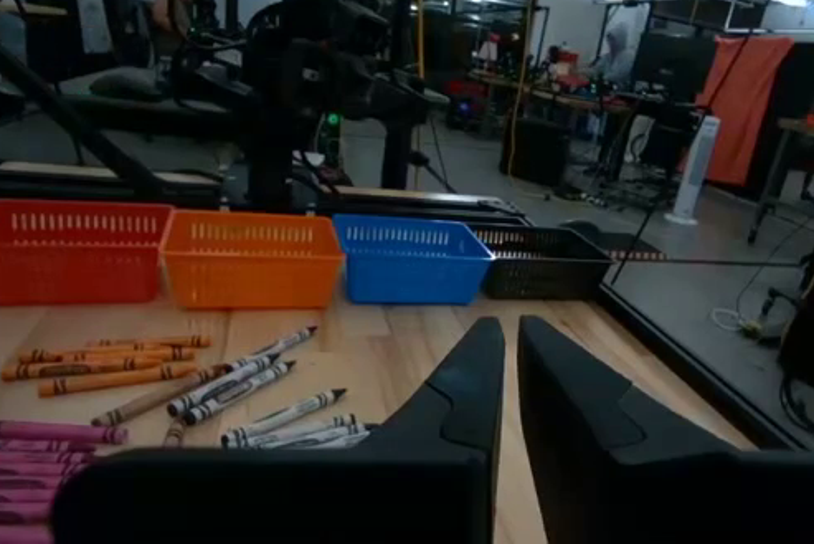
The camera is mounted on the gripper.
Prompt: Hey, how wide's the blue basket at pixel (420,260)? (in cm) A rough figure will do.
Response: 14 cm

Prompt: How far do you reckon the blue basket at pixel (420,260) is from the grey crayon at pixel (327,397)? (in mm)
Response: 178 mm

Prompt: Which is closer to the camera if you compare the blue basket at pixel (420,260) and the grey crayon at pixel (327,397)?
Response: The grey crayon

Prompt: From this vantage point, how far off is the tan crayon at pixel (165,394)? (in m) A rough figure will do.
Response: 0.35 m

